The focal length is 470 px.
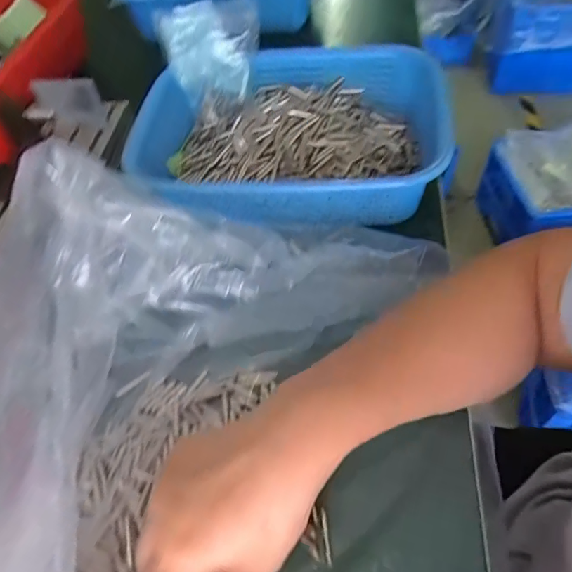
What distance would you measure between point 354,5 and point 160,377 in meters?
0.821

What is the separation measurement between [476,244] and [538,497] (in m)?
1.163

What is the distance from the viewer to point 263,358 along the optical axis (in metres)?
0.360

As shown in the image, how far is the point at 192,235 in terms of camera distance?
30.6 cm

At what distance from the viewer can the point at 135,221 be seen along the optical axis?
297 millimetres

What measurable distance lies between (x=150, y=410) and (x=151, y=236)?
0.445 ft

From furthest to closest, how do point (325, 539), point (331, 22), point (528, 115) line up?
1. point (528, 115)
2. point (331, 22)
3. point (325, 539)

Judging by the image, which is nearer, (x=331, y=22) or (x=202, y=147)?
(x=202, y=147)

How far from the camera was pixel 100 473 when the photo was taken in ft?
1.059

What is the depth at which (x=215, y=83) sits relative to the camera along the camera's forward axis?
0.498m

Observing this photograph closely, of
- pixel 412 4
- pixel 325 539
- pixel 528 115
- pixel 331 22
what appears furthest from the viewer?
pixel 528 115

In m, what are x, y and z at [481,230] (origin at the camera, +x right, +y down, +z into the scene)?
(0.601, -0.170, 1.455)

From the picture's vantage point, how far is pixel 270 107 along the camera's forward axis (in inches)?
19.03

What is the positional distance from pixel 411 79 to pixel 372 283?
238mm

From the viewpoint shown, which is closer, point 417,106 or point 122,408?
point 122,408

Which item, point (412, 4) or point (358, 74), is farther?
point (412, 4)

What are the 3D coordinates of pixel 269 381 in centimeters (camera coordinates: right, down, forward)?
(-1.2, 7.2, 35.3)

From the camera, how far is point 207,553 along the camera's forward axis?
0.743 ft

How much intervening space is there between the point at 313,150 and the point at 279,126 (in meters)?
0.053

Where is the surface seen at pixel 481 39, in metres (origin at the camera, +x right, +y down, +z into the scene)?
(0.615, -0.777, 1.489)

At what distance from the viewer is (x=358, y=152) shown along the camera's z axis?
1.477 feet

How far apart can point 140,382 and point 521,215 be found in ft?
4.042

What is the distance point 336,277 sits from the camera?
39.2 centimetres
